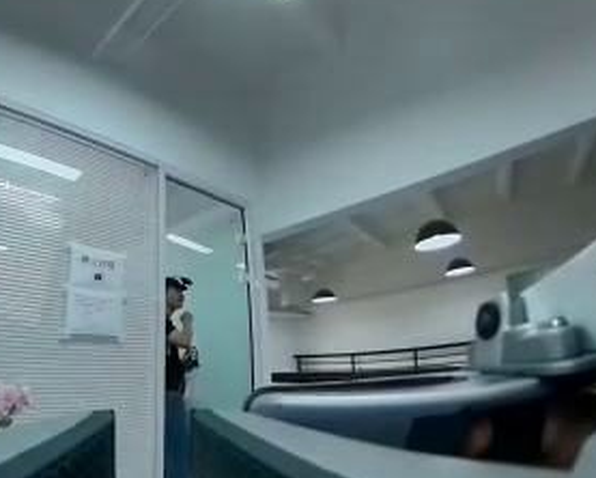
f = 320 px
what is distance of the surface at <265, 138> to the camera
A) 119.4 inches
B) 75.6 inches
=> A
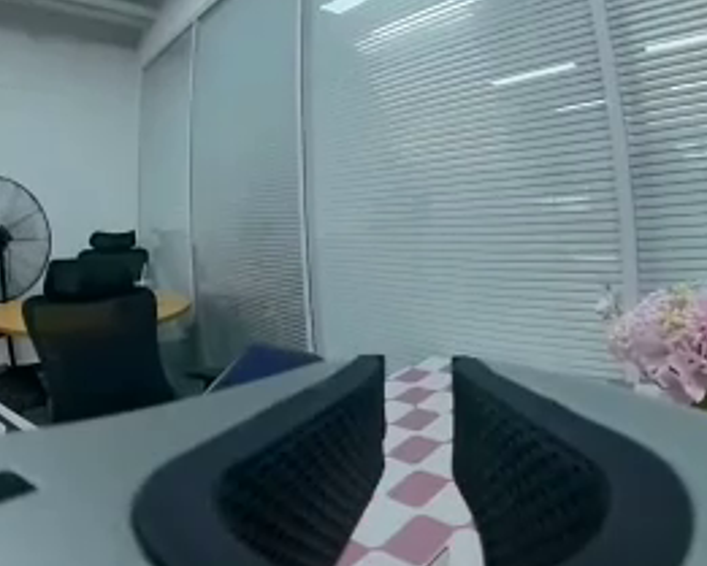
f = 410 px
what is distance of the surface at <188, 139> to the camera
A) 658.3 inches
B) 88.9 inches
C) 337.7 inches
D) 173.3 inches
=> B
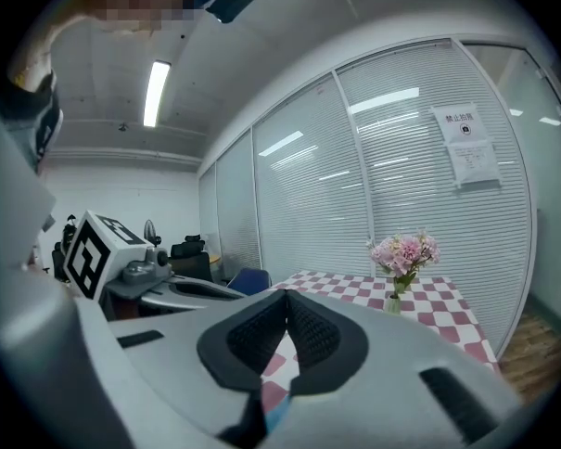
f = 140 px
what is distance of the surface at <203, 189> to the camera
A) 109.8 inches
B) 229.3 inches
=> A
